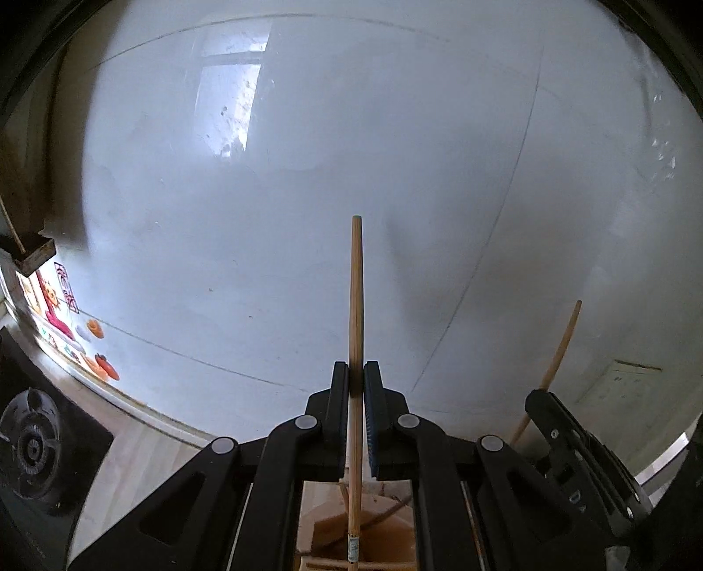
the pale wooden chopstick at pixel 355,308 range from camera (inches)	5.2
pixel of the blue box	Blue box not found
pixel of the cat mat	Not in this picture
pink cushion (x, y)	Pink cushion not found
